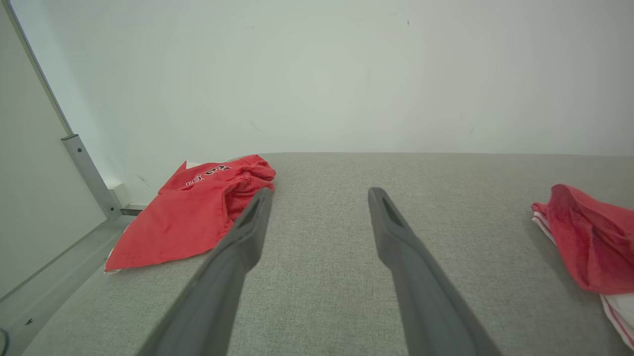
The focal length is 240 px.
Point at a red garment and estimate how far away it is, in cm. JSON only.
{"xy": [184, 223], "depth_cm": 29.1}
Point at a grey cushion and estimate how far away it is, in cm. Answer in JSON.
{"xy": [318, 309], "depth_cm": 21.4}
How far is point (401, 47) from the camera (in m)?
0.54
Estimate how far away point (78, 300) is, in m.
0.25
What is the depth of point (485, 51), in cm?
52.1
